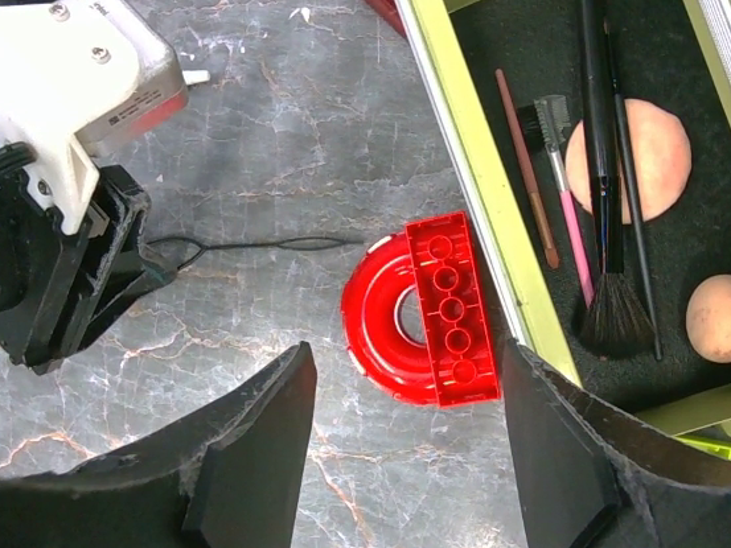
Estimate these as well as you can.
How far does the surface at x=188, y=178 lie from the point of view of this shot? Tell me briefly.

Maybe 345 millimeters.

How far does the surface at x=446, y=284 lie from the point of view of this shot? Tell me briefly.

Maybe 294 millimeters.

How far does the surface at x=333, y=77 lie from the point of view of this shot? Tell me briefly.

Maybe 332 millimeters.

How far does the surface at x=505, y=462 lie from the point of view of this shot? Tell me briefly.

Maybe 295 millimeters.

